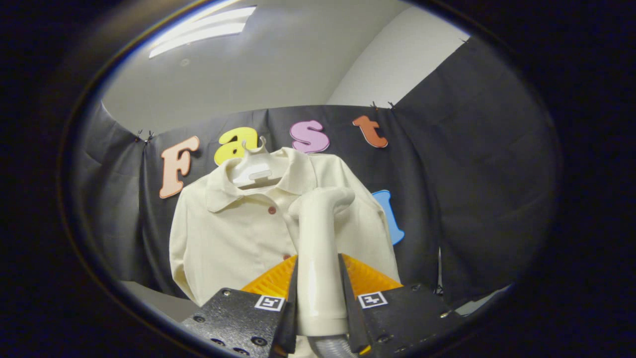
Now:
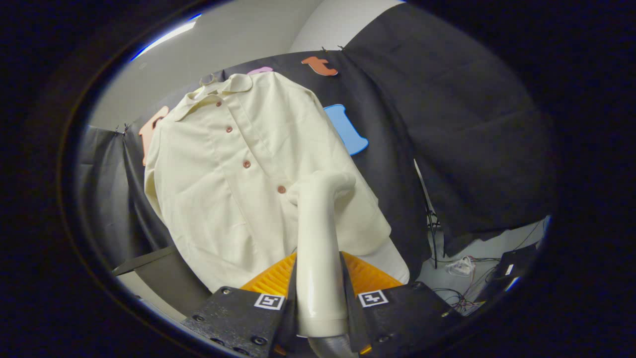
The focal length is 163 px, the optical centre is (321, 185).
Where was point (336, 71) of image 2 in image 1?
[386, 142]
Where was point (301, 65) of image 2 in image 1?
[351, 127]
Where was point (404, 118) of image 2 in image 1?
[442, 203]
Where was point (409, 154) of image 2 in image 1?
[437, 243]
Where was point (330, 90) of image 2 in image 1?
[378, 164]
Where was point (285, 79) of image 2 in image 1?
[355, 182]
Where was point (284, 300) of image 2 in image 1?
on the gripper
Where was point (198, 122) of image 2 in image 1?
[240, 230]
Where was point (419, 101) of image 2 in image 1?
[460, 187]
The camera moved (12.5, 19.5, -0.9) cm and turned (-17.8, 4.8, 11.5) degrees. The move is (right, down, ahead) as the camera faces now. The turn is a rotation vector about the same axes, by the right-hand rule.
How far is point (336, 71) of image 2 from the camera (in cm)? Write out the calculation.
Match in image 1: (386, 142)
Lens distortion: too large to triangulate
Depth by eye: about 78.7 cm
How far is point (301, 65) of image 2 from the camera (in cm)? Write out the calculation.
Match in image 1: (351, 127)
Lens distortion: too large to triangulate
Depth by eye: about 74.9 cm
